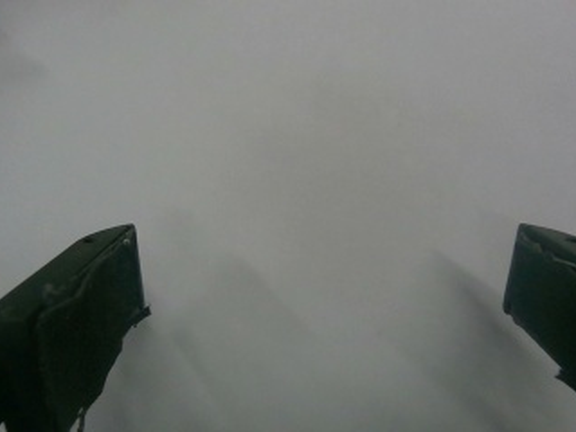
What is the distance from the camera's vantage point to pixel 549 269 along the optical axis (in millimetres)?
74

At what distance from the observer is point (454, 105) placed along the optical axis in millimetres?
140

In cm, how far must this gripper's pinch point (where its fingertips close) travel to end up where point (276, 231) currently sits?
1.6

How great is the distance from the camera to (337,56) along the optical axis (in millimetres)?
154

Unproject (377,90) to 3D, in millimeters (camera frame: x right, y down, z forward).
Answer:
(33, -46, 145)

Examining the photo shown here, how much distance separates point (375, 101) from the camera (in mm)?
143

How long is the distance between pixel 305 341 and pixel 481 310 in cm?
5.0

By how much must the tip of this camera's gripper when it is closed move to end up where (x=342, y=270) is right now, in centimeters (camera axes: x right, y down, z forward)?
(0.7, 1.0, 0.2)

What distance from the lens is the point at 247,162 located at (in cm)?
13.4

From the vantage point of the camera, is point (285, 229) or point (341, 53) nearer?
point (285, 229)

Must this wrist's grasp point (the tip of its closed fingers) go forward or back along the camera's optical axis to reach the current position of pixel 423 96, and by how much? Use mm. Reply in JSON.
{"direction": "forward", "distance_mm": 30}

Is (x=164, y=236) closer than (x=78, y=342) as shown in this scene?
No

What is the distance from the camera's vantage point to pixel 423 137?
0.134 meters

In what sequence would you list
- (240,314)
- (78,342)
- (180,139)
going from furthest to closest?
(180,139)
(240,314)
(78,342)

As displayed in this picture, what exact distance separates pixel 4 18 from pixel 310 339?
0.635 ft

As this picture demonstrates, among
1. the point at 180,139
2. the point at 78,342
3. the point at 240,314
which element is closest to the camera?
the point at 78,342

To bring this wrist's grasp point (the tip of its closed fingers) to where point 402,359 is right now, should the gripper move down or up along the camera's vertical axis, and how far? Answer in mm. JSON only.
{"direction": "down", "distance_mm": 32}

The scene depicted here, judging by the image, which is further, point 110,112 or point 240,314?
point 110,112

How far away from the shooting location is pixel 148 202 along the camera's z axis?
0.129 meters

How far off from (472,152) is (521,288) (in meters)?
0.062

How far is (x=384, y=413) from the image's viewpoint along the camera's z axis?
0.098 m

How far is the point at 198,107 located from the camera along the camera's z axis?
5.76 inches

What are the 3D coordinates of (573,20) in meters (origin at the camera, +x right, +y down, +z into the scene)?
(0.116, -0.079, 0.157)

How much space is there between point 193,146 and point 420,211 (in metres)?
0.080

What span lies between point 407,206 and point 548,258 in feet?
0.168

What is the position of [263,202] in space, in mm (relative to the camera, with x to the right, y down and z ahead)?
(-8, -4, 126)

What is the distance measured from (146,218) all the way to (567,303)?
0.368 feet
